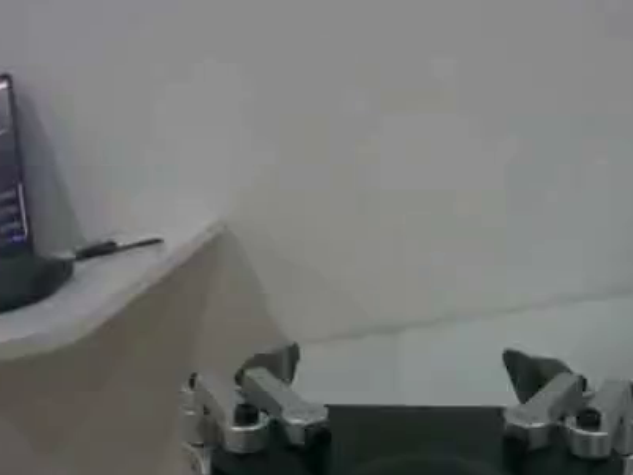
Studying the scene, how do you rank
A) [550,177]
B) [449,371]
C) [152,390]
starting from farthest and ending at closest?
[152,390], [550,177], [449,371]

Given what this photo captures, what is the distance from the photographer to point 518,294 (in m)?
0.692

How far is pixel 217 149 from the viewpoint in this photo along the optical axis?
723 millimetres

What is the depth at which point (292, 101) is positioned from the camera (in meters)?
0.687

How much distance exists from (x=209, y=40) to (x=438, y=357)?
49.5cm

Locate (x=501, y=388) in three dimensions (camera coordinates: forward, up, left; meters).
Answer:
(0.530, -0.160, -0.195)

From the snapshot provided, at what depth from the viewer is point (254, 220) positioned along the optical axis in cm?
73.9

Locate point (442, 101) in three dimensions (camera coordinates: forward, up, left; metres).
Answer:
(0.650, 0.173, -0.162)

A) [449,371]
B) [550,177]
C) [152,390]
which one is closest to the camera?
[449,371]

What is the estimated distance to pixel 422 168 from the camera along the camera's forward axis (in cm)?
67.6

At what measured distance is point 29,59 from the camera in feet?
2.433

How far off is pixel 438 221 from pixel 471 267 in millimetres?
79

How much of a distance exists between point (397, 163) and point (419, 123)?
59mm

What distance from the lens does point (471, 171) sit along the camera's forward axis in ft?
2.183

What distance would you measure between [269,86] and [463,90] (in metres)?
0.250

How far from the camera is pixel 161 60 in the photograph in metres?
0.707

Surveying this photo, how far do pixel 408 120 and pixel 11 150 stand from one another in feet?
1.729

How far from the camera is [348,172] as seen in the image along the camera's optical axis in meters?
0.697

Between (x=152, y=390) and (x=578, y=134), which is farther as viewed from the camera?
(x=152, y=390)

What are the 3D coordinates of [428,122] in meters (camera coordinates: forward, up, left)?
(0.660, 0.149, -0.146)

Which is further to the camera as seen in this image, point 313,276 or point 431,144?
point 313,276

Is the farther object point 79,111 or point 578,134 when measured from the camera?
point 79,111

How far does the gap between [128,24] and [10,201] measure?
11.04 inches
